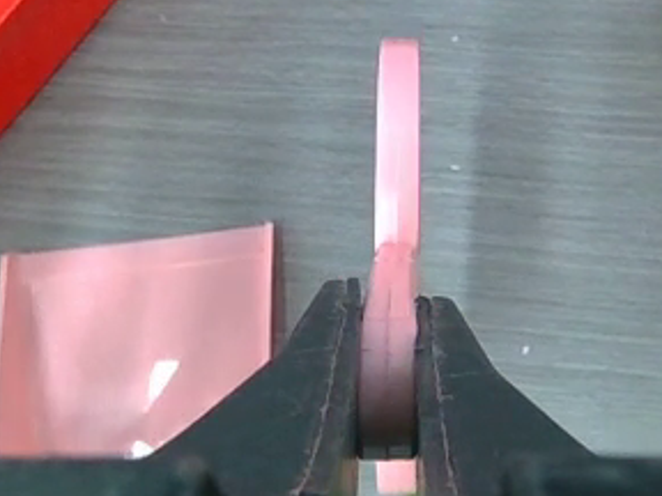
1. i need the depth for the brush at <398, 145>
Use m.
Around 0.192 m.
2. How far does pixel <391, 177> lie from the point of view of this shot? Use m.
Around 0.188 m.
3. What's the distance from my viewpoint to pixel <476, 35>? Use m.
Around 0.426 m.
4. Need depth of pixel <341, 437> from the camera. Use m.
Around 0.091 m.
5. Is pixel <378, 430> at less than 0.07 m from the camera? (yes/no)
No.
